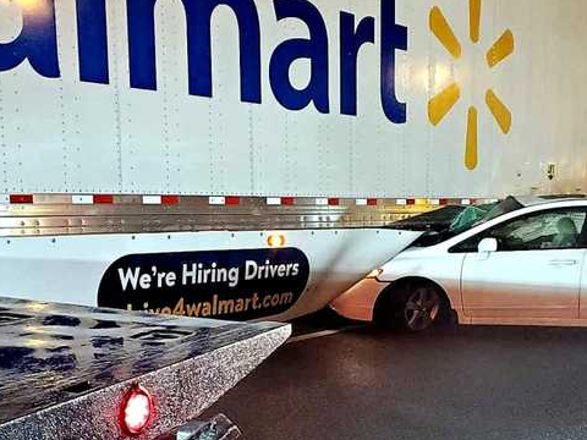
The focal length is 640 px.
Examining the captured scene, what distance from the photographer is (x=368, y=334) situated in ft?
21.5

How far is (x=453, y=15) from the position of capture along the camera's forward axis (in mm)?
6988

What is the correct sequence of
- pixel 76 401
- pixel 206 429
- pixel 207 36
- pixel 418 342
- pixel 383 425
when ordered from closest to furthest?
pixel 76 401 < pixel 206 429 < pixel 383 425 < pixel 207 36 < pixel 418 342

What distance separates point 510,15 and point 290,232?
4225 millimetres

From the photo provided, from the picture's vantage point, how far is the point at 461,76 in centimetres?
714

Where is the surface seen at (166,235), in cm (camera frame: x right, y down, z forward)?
(-94, 11, 494)

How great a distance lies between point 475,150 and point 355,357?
306 cm

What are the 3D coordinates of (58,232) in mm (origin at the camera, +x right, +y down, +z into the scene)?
(-1568, 82, 4468)

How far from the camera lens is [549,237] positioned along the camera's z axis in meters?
6.32

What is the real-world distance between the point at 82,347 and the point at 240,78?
385 centimetres

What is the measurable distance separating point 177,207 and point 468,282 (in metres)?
3.01

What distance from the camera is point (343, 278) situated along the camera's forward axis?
6379 mm

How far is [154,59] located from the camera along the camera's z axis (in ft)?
15.8

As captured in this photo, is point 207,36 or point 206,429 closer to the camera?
point 206,429

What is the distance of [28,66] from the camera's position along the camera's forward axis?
429 centimetres

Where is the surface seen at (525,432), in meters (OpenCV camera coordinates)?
(1.48, 1.35, 4.06)

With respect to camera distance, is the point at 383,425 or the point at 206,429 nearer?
the point at 206,429

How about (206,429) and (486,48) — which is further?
(486,48)

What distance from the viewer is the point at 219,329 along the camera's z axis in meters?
1.84

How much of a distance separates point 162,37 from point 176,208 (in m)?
1.29

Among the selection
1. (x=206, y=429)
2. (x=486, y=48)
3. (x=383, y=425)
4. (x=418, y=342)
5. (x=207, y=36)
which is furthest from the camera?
(x=486, y=48)

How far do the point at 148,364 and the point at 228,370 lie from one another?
0.21m

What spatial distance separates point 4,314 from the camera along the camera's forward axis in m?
2.18
